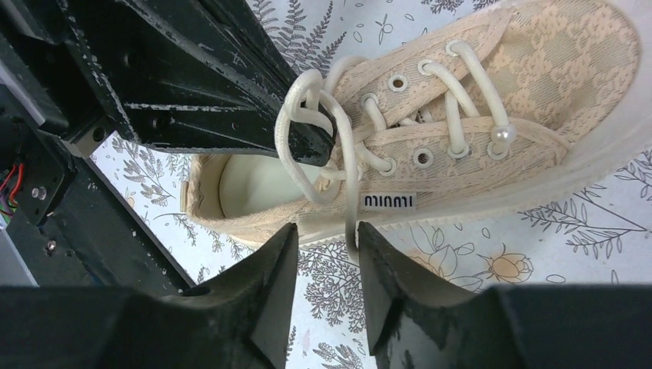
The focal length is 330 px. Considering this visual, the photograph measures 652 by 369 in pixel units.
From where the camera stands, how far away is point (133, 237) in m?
0.291

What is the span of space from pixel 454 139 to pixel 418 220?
37mm

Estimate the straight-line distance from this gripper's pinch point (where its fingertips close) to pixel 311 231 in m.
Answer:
0.016

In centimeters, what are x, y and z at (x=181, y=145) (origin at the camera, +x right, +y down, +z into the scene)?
(-6.2, -1.8, 14.0)

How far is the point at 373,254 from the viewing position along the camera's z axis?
109 mm

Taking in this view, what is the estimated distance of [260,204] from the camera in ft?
0.643

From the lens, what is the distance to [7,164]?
34.5 cm

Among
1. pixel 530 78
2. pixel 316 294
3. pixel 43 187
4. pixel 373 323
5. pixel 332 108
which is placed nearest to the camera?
pixel 373 323

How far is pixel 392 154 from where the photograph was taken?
14.6 centimetres

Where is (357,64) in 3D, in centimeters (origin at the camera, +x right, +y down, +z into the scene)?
(1.4, -6.0, 16.2)

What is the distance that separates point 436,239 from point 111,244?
28.2 centimetres

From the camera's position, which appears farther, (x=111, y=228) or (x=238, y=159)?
(x=111, y=228)

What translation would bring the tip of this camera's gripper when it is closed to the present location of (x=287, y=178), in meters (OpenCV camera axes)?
(-0.023, -0.024, 0.040)

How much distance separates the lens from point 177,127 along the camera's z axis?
0.141 m

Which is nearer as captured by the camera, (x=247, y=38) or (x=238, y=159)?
(x=247, y=38)

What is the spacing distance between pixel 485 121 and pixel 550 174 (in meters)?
0.035

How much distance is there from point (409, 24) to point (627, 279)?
0.186 meters

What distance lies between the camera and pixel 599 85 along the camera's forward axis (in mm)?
132

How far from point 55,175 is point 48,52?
290 millimetres

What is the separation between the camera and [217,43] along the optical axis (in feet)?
0.353

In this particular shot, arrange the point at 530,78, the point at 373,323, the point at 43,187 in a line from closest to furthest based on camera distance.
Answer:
1. the point at 373,323
2. the point at 530,78
3. the point at 43,187

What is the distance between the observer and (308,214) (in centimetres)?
15.4

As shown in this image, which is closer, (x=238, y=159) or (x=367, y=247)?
(x=367, y=247)

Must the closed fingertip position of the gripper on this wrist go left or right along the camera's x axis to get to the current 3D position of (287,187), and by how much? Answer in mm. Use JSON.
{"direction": "left", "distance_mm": 23}

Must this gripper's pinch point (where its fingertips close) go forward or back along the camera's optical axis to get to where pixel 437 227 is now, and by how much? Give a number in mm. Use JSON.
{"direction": "forward", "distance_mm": 46}

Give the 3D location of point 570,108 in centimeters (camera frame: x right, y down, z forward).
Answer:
(10.4, -3.5, 14.1)
